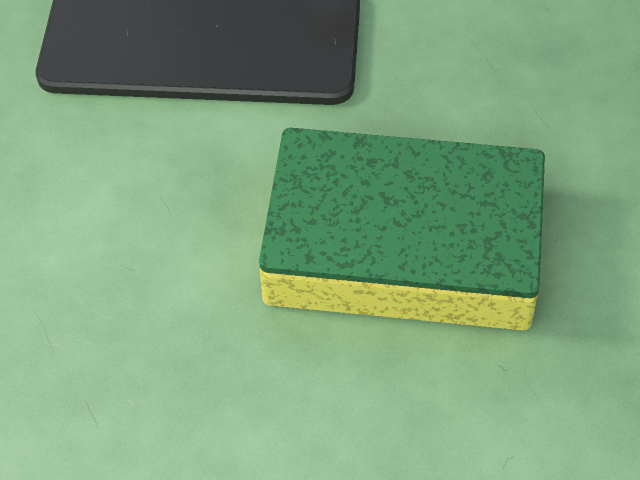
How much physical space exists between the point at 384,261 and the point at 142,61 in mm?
175

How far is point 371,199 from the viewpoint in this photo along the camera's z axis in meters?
0.573

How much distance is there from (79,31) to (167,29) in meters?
0.043

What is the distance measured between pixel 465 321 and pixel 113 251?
158mm

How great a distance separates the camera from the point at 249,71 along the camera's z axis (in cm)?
64.7

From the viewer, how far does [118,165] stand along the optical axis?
24.65 inches

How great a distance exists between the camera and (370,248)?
1.832ft

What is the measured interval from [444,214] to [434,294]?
3.5 cm

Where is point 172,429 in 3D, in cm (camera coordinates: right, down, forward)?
(-6.0, 7.7, 54.8)

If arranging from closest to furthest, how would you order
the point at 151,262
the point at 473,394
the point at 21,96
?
the point at 473,394 → the point at 151,262 → the point at 21,96

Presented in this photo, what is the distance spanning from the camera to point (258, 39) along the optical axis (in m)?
0.659

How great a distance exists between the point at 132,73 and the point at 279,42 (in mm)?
72

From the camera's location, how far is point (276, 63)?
649mm

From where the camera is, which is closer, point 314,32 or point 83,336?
point 83,336

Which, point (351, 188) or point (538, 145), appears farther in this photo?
point (538, 145)

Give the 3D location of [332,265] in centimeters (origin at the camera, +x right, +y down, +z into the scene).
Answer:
(0.5, 1.0, 55.4)

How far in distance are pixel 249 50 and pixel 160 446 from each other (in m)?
0.208

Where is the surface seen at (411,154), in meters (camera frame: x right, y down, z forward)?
(0.040, -0.037, 0.586)

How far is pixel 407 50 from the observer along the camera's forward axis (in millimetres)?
664

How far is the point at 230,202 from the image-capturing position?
2.011ft

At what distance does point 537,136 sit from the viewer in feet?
2.073

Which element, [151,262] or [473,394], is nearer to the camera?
[473,394]

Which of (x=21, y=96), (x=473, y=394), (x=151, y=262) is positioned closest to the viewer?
(x=473, y=394)
